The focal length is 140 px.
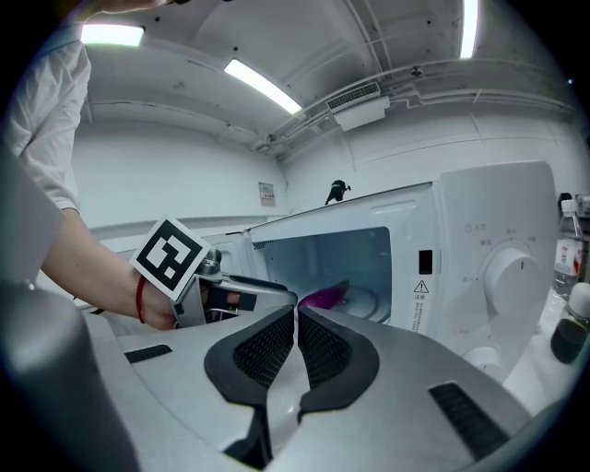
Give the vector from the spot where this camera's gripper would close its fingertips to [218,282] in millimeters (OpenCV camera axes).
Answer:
(-76, -2, 26)

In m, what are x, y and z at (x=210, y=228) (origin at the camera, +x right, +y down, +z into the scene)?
(-1.379, -0.112, 2.051)

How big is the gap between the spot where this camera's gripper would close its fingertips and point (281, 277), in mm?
297

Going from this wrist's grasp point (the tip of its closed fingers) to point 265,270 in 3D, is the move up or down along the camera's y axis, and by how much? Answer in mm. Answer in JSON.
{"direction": "down", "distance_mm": 36}

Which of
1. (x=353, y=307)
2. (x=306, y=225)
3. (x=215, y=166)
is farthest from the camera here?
(x=215, y=166)

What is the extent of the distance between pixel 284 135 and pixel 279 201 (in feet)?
4.784

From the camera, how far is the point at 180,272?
0.110 m

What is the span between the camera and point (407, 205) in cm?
9.8

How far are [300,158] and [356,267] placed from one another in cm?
327.3

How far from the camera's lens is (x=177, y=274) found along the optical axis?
0.354 feet

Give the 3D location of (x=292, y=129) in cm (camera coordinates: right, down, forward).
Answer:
(-5.7, -208.5, 235.6)

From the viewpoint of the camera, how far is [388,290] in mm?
312

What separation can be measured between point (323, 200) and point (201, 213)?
2309 millimetres

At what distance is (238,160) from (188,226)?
155.5 cm

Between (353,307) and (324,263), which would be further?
(324,263)

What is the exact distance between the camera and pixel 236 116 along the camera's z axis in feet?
6.221

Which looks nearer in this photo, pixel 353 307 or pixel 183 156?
pixel 353 307

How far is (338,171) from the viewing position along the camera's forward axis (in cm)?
260.5

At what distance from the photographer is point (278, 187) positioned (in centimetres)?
322.5

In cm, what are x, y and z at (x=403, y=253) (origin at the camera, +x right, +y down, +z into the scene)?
(9.7, 1.6, 10.6)

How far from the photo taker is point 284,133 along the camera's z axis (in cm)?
248.5

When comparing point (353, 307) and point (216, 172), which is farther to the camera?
point (216, 172)

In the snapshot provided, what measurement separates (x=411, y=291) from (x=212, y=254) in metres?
0.238

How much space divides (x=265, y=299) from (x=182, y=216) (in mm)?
2235

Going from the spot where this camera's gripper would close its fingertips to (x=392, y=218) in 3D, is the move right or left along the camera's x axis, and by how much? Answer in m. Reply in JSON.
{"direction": "right", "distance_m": 0.093}

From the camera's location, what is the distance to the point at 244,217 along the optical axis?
255.0 centimetres

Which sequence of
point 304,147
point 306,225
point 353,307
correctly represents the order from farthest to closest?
point 304,147 → point 353,307 → point 306,225
